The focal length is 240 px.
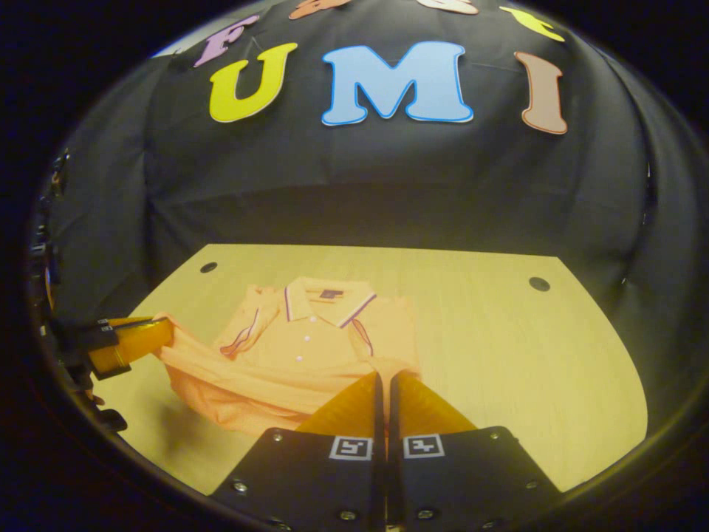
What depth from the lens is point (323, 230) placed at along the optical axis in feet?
2.002

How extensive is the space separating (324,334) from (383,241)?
1.085 ft

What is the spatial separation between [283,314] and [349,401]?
1.030 ft

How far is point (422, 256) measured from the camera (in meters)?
0.540

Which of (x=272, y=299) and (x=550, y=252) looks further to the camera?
(x=550, y=252)

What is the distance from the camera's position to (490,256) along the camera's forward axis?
1.678ft

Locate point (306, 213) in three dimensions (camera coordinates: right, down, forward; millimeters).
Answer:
(-128, -154, 592)

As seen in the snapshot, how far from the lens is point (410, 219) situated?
1.793 ft

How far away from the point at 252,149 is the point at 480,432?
71.2cm

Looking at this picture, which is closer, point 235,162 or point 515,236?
point 515,236

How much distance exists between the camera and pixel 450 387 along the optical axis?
25.1 centimetres

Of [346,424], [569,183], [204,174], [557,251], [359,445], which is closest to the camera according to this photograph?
[359,445]

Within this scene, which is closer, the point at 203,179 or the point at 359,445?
the point at 359,445

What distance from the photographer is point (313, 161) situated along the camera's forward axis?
0.515 meters

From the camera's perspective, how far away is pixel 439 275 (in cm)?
46.8

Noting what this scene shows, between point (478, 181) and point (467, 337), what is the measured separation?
390 millimetres

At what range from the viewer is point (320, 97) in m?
0.426

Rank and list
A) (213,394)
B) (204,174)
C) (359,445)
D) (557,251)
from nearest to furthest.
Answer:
1. (359,445)
2. (213,394)
3. (557,251)
4. (204,174)

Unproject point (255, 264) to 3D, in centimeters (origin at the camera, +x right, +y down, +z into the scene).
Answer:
(-25.5, -0.7, 56.6)

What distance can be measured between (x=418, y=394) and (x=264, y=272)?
49.1cm

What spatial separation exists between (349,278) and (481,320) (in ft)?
0.890

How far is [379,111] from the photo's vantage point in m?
0.420

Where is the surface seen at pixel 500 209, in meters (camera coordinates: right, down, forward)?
(0.347, -0.160, 0.477)
